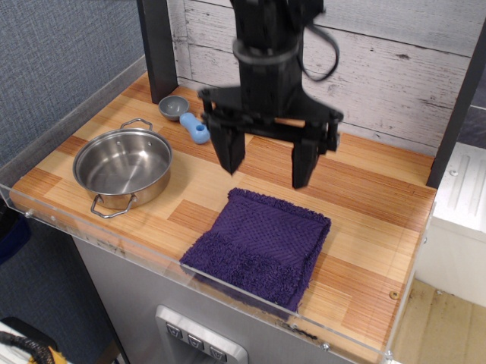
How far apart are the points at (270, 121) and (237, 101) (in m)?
0.029
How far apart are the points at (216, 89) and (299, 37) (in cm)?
6.8
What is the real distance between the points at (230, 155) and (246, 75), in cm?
7.4
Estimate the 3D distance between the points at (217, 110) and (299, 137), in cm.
6.2
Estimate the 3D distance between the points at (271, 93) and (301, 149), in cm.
4.5
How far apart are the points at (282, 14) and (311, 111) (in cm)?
6.9
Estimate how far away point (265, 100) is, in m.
0.298
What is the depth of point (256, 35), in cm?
26.7
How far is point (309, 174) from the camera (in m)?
0.329
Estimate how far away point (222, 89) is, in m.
0.326
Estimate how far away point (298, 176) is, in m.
0.333
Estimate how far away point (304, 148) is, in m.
0.309
